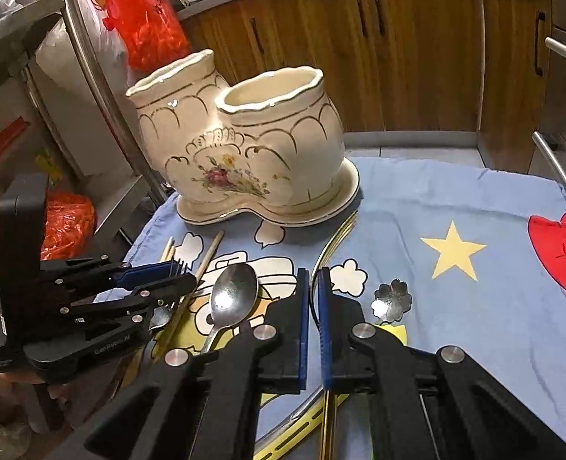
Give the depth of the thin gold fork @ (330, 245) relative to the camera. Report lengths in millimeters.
223 millimetres

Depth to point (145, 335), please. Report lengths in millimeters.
146 millimetres

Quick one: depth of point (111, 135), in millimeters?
763 millimetres

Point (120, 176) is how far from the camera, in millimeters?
569 millimetres

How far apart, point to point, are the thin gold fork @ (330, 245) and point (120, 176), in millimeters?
559 millimetres

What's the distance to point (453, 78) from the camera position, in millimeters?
782 millimetres

